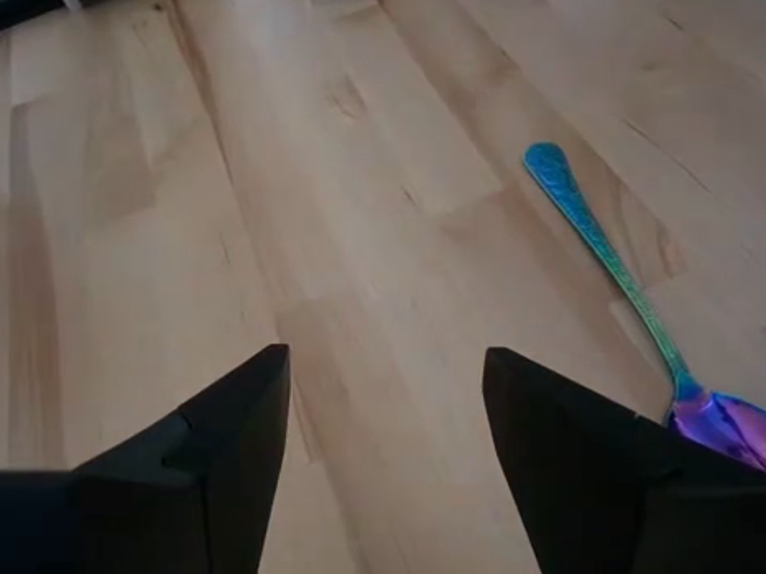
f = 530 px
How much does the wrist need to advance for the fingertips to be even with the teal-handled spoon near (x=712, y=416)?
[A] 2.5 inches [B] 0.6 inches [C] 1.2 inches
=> [A]
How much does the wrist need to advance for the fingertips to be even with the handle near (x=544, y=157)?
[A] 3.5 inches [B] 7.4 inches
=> [B]
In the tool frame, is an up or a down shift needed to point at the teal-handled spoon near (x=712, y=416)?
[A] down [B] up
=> [A]
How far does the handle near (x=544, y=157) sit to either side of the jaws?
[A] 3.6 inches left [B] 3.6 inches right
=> [B]
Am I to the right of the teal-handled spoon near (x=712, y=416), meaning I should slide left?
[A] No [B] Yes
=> [A]
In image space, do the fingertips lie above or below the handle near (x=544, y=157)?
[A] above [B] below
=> [B]
